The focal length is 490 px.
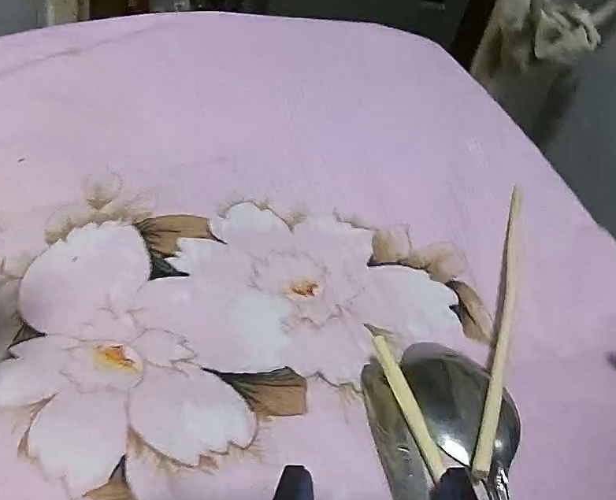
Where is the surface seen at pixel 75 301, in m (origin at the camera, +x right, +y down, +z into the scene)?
(-0.081, 0.014, 0.156)

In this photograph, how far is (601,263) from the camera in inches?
8.76

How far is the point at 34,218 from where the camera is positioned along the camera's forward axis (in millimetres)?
181

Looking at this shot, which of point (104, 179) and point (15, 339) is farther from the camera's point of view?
point (104, 179)

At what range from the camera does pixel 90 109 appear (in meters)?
0.239

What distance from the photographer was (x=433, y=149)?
0.265 m

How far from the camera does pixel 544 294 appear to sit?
196 mm

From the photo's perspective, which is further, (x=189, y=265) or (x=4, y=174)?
(x=4, y=174)

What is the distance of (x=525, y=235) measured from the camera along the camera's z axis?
22.5cm

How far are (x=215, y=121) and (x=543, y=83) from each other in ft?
2.547

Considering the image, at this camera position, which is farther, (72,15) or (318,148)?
(72,15)

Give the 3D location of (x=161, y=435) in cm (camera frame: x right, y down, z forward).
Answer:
(-4.2, 4.9, 12.4)

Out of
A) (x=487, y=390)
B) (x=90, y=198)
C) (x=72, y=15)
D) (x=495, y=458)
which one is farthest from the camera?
(x=72, y=15)

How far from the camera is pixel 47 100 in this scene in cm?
24.0

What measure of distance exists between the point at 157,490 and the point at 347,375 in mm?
69

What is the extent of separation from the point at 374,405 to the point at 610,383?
0.104m

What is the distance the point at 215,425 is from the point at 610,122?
806 millimetres

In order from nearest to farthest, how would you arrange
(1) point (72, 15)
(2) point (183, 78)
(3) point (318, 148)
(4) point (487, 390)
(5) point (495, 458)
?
(5) point (495, 458)
(4) point (487, 390)
(3) point (318, 148)
(2) point (183, 78)
(1) point (72, 15)

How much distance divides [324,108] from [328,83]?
3.6 centimetres

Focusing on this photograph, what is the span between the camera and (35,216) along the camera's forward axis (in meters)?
0.182

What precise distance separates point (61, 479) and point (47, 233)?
0.101 metres

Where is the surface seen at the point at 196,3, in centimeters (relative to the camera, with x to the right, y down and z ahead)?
(-39.2, -84.7, 146.8)

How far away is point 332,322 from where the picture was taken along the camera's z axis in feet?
0.545
